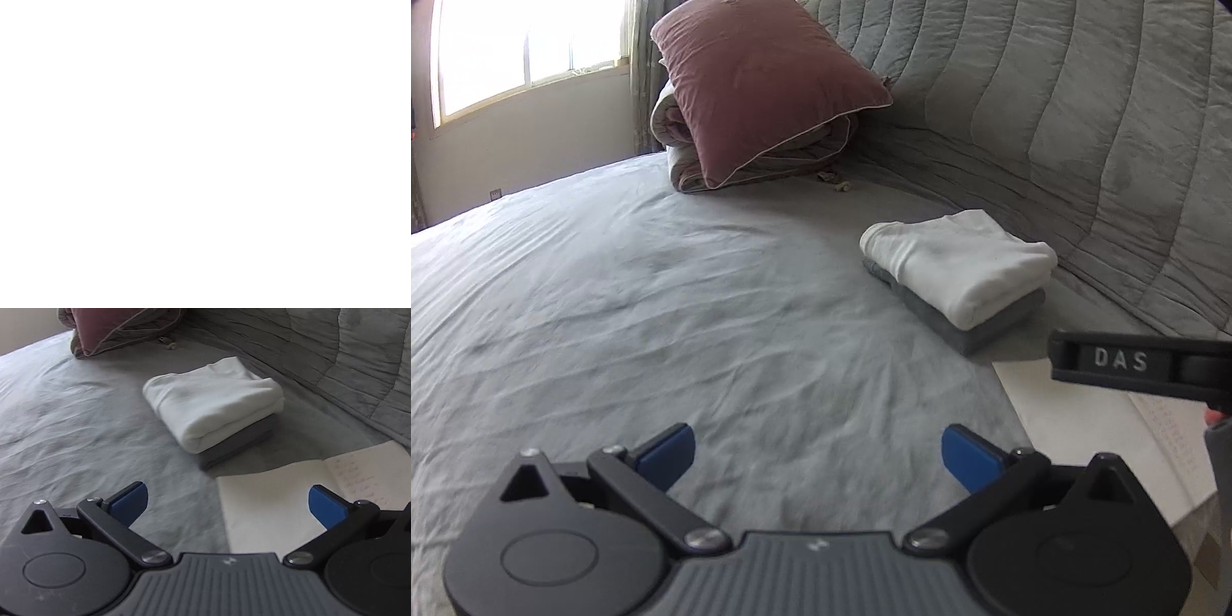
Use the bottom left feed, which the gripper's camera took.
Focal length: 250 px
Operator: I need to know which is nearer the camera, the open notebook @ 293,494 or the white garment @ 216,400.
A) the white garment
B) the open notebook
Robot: B)
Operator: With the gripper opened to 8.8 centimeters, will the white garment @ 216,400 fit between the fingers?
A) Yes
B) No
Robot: B)
